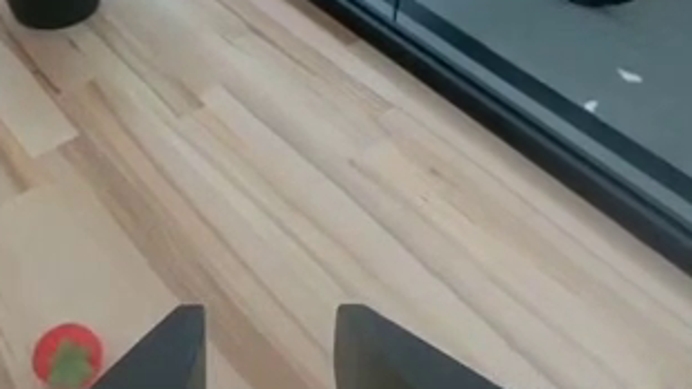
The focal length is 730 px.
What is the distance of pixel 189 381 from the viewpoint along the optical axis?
0.08 meters

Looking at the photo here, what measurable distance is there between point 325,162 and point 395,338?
455 millimetres

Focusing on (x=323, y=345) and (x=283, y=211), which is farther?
(x=283, y=211)

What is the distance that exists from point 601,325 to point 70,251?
0.34 meters

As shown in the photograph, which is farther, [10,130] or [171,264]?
[10,130]

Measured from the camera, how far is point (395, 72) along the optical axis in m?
0.62

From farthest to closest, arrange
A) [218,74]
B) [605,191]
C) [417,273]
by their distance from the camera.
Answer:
[218,74] > [605,191] > [417,273]

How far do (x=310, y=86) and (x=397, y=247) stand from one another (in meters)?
0.17

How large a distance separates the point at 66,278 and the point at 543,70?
1651 millimetres

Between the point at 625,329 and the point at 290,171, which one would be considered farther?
the point at 290,171

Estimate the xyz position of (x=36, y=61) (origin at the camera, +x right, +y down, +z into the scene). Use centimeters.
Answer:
(-26.2, -11.4, 58.2)

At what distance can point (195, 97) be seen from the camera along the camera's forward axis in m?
0.57

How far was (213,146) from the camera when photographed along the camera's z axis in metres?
0.54

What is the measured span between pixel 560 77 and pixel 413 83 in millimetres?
1396

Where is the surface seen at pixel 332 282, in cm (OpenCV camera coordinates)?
(-1.1, 5.8, 47.8)

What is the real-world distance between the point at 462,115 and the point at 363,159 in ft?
0.31

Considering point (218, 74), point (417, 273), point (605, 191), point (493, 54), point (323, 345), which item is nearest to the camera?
point (323, 345)

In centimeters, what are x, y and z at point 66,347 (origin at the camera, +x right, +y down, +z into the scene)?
(-15.6, 8.6, 38.3)

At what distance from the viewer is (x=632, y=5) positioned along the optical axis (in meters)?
2.14

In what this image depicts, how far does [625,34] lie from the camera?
205.3 cm

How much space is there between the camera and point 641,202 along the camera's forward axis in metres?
0.53

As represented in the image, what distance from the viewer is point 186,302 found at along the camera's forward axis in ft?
1.48

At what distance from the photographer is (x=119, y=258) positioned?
18.34 inches
